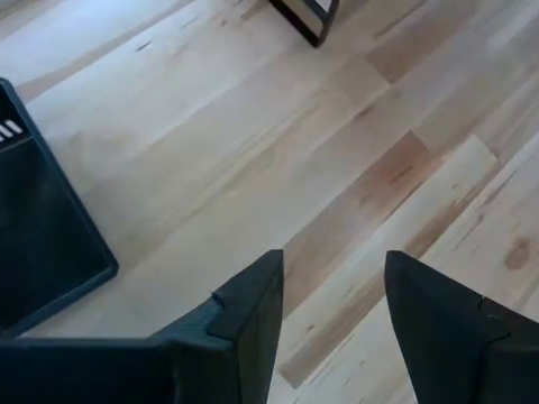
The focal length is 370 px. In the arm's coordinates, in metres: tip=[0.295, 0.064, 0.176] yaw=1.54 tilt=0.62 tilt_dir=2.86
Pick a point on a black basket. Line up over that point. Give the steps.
Black basket: at (2, 225)
Spot straight below the gripper: (281, 287)
Error right in the picture ≈ -0.209 m
Error up in the picture ≈ 0.045 m
Picture right, in the arm's axes = (cos(yaw), sin(yaw)) = (cos(1.54), sin(1.54)) = (0.031, 1.000)
Picture up, in the arm's axes = (-sin(yaw), cos(yaw)) = (-1.000, 0.031)
Move = error right × picture right + error up × picture up = -0.209 × (0.031, 1.000) + 0.045 × (-1.000, 0.031) = (-0.051, -0.208) m
Goal = tip + move = (0.295, 0.064) + (-0.051, -0.208) = (0.244, -0.144) m
Distance to move = √((-0.051)² + (-0.208)²) = 0.214 m
Lined up to begin with (within 0.02 m)? 0.214 ≥ 0.02, so no
